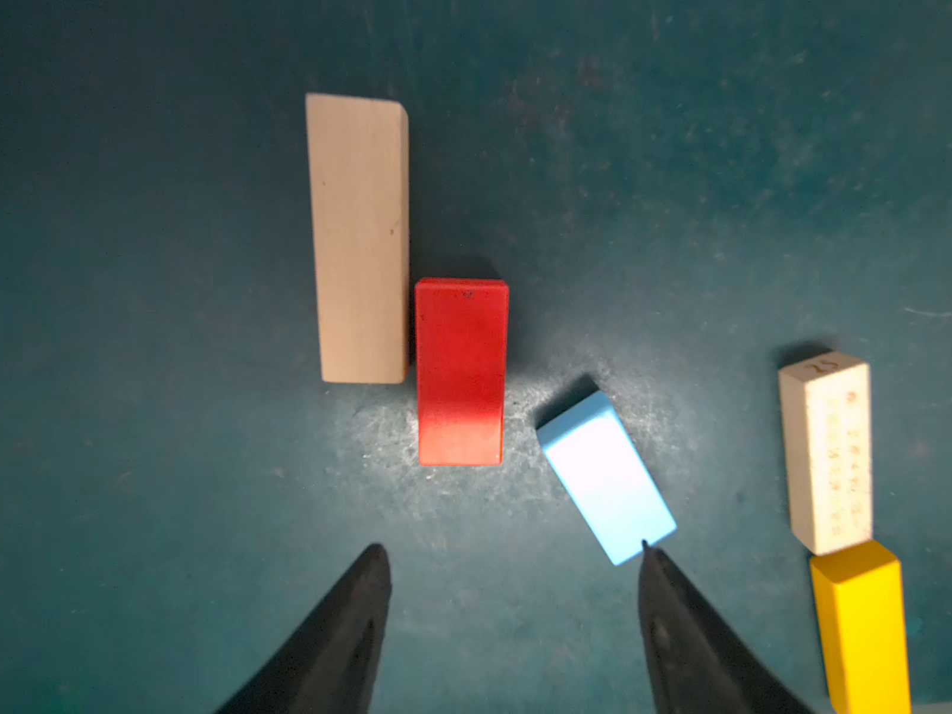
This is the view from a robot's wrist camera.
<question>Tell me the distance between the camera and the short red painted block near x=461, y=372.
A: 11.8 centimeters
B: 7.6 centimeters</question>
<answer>A</answer>
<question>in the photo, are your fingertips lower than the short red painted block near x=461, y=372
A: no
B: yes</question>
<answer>B</answer>
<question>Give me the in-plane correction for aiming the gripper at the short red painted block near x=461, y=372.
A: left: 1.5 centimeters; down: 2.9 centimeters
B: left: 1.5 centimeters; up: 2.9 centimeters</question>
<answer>B</answer>
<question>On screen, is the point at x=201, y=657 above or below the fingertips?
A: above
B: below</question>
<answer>B</answer>
